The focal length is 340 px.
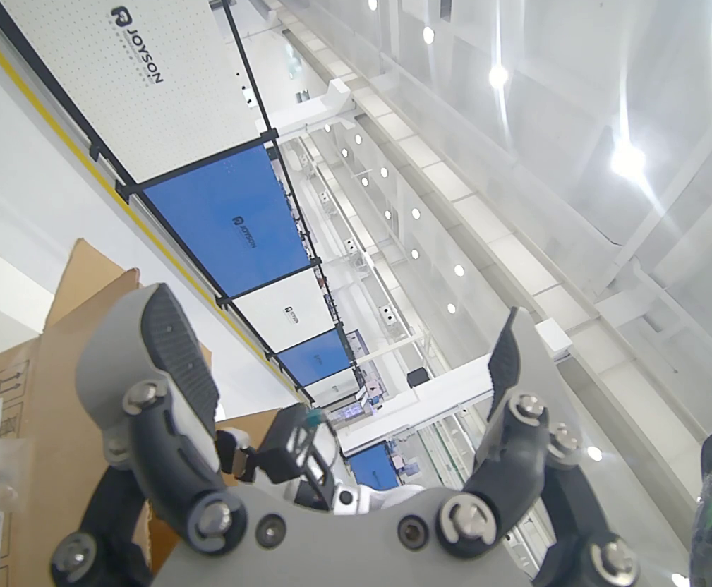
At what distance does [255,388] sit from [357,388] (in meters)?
2.498

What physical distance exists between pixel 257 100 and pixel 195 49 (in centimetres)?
46.2

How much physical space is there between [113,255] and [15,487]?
81.80 inches

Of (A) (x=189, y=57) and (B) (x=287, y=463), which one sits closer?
(B) (x=287, y=463)

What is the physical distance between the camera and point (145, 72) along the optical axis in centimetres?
179.4

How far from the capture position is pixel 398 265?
24.981 feet

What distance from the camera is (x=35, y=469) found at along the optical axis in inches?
7.65

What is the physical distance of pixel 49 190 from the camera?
4.989ft

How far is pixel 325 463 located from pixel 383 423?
18.187 feet

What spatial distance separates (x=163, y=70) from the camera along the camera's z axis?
1818 millimetres

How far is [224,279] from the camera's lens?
318.7 centimetres

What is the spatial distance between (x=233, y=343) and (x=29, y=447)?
332.0cm

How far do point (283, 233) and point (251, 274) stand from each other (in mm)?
562

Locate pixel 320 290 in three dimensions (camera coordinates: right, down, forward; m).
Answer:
(-0.395, -0.035, 3.757)

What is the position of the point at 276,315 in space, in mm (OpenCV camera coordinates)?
(-898, 255, 3831)

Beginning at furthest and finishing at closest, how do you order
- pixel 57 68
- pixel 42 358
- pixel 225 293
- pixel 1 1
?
pixel 225 293 > pixel 57 68 > pixel 1 1 > pixel 42 358

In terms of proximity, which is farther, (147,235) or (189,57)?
(147,235)

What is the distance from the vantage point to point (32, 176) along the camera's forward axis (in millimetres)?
1430

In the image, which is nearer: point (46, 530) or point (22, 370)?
point (46, 530)

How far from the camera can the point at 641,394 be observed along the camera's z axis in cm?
414.8

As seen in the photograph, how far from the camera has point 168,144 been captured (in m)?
2.122

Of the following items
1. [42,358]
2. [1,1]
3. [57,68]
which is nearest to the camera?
[42,358]

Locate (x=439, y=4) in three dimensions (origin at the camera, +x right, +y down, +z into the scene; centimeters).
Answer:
(125.1, -433.2, 489.6)
